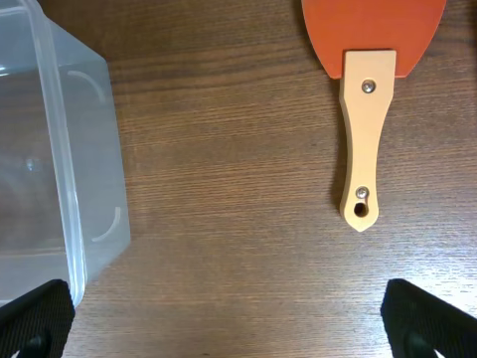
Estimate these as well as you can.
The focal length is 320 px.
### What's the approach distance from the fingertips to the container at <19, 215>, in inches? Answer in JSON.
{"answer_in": 7.1}

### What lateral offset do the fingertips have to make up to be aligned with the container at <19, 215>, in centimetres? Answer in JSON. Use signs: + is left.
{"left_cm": 18.8}

